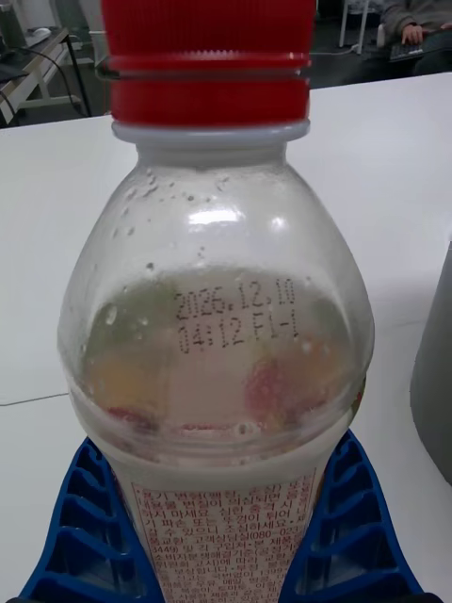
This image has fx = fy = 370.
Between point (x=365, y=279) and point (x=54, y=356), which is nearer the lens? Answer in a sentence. Pretty sure it's point (x=54, y=356).
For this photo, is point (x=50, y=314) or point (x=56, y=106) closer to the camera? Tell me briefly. Point (x=50, y=314).
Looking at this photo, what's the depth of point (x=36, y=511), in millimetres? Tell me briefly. About 197 mm from the camera.
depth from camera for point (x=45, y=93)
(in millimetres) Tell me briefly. Depth: 2365 mm.
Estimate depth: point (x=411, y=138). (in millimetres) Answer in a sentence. It's about 512 mm away.
